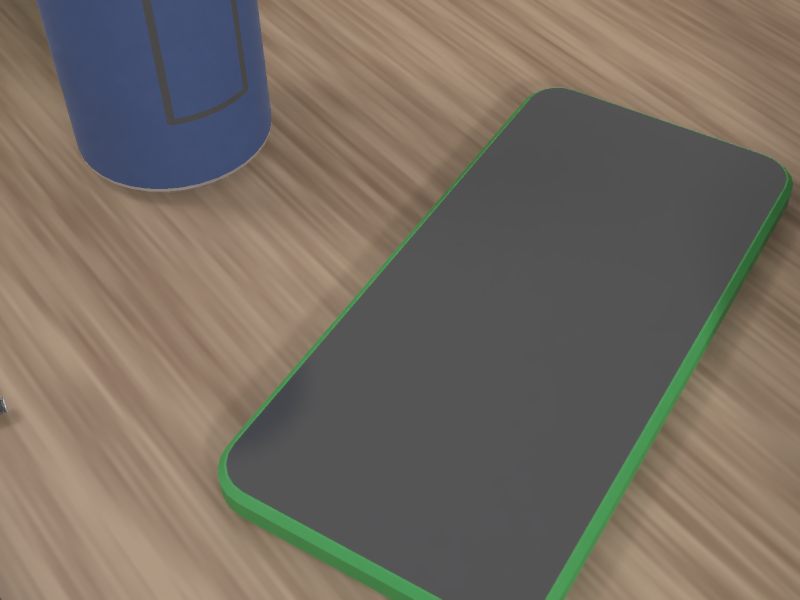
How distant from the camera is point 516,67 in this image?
1.125ft

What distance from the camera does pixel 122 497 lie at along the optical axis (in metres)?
0.244

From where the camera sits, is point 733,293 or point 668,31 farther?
point 668,31

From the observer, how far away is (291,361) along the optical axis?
0.881 feet

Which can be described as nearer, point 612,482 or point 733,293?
point 612,482

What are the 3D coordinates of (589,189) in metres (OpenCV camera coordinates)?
(0.048, -0.028, 0.294)

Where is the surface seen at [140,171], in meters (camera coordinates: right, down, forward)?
(-0.066, -0.033, 0.298)

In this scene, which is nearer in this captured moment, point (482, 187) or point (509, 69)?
point (482, 187)

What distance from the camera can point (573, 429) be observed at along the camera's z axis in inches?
9.60

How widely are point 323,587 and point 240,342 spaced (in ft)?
0.221

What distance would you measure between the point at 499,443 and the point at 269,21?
177 millimetres

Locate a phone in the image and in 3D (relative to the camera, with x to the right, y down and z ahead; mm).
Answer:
(510, 357), at (24, 13, 257)

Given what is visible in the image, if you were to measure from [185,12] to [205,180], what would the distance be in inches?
1.97

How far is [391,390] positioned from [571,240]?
2.47 inches

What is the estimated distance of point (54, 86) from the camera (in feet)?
1.118

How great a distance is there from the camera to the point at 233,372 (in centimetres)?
26.7

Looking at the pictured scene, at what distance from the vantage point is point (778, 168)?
29.8cm

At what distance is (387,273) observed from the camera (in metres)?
0.276
